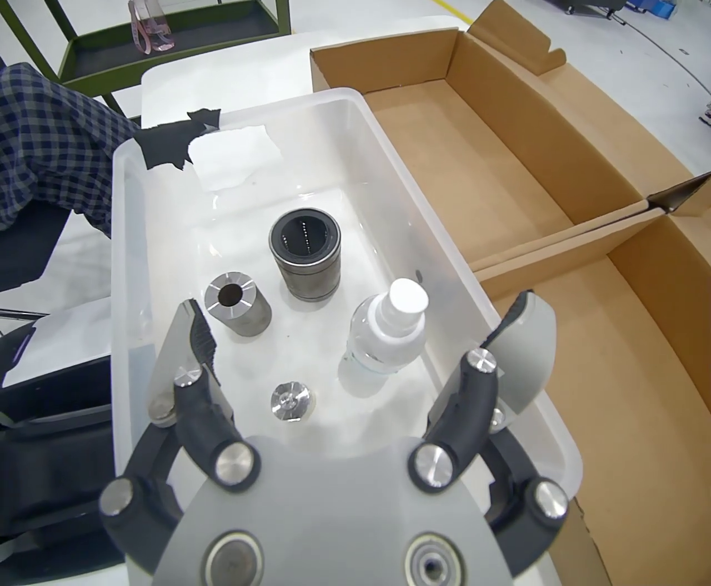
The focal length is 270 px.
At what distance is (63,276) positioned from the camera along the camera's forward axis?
860mm

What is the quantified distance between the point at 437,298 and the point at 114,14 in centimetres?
327.9

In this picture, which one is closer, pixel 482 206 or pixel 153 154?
pixel 153 154

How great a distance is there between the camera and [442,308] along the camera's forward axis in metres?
0.178

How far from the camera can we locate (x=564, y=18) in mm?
2147

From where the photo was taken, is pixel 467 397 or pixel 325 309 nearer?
pixel 467 397

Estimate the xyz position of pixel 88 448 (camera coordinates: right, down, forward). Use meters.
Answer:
(-0.454, 0.295, 0.435)

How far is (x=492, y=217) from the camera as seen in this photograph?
11.07 inches

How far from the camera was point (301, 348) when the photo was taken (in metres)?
0.231

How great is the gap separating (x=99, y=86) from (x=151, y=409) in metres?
1.037

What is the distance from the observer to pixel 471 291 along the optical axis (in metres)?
0.145

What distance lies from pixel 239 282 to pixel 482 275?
17.6cm

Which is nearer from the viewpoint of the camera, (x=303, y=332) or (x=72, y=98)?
(x=303, y=332)

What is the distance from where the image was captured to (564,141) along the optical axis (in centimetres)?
26.1

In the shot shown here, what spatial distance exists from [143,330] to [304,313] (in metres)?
0.121

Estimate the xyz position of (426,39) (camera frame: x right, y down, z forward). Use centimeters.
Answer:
(10.7, -31.9, 32.9)

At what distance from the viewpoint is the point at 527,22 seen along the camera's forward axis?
34.6cm

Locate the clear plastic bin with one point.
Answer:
[290, 105]
